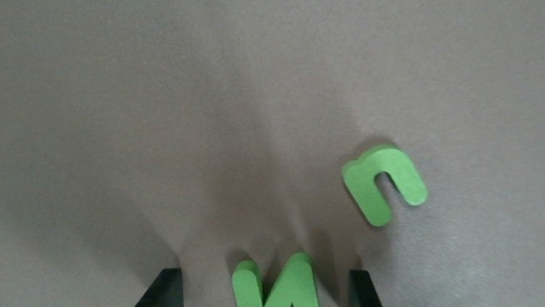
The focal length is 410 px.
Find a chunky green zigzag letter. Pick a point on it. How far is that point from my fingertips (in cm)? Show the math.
Where the fingertips would meet: at (264, 302), depth ≈ 16.4 cm
Chunky green zigzag letter: at (294, 288), depth ≈ 14.8 cm
Forward = object depth - fingertip depth = 14.8 - 16.4 = -1.6 cm
Right of the fingertips ≈ 1.2 cm
Down from the fingertips ≈ -1.1 cm
Distance = √(forward² + right² + down²) = √((-1.6)² + 1.2² + (-1.1)²) = 2.3 cm
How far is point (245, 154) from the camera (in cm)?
14.5
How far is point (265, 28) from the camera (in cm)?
13.8
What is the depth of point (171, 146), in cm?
14.5
